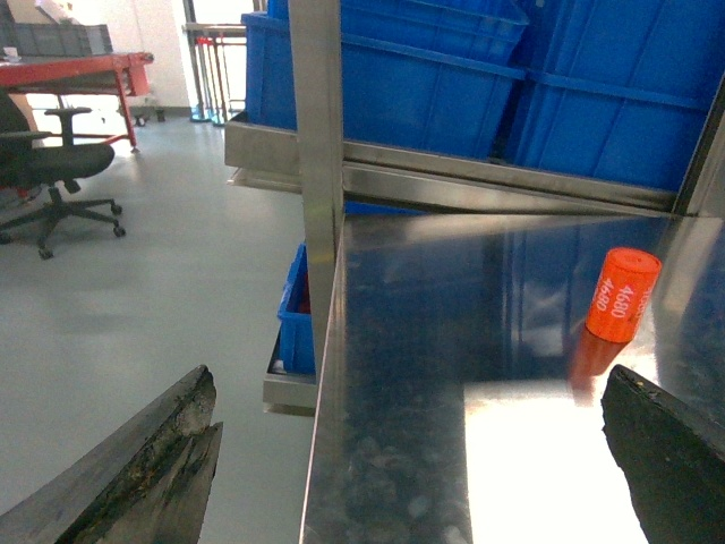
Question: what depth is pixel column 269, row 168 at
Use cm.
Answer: 74.7 cm or so.

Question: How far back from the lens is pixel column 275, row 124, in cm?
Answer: It's 78.0 cm away.

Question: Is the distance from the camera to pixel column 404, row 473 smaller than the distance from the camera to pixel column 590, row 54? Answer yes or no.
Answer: Yes.

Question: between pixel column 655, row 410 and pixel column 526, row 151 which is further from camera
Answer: Pixel column 526, row 151 is farther.

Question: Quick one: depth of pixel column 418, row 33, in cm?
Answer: Approximately 73.9 cm.

